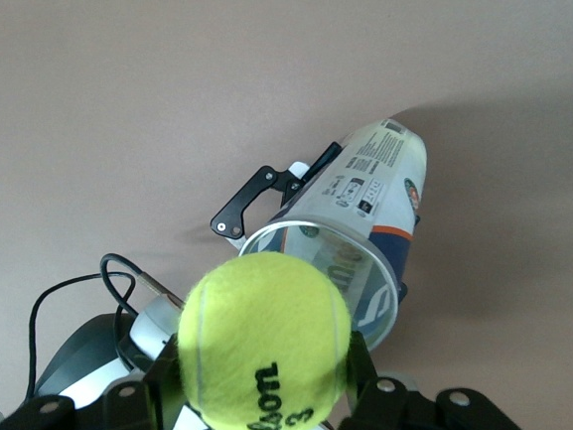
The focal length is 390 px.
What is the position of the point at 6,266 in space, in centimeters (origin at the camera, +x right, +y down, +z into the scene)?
(-50.5, 9.3, 69.7)

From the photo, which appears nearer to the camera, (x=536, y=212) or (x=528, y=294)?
(x=536, y=212)

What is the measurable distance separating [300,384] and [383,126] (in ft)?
0.739

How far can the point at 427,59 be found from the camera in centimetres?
31.0

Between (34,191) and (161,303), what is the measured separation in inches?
17.00

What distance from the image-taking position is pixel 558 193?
1.005 ft

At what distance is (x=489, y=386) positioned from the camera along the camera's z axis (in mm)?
400

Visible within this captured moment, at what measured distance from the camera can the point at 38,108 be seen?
524 mm

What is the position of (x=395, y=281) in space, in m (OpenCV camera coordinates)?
(0.052, 0.031, 0.181)

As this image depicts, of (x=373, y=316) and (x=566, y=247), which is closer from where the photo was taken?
(x=373, y=316)

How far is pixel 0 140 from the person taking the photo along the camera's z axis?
58.2cm

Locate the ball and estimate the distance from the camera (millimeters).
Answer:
[265, 346], 124 millimeters

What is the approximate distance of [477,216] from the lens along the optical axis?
341 millimetres

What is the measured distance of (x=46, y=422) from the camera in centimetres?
9.9

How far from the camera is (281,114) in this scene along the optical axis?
1.248 feet

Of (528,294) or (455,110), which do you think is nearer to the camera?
(455,110)

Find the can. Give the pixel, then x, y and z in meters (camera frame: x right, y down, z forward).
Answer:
(374,202), at (0.045, -0.007, 0.196)

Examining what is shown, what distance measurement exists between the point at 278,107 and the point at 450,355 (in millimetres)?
315

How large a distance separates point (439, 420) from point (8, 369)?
33.39 inches
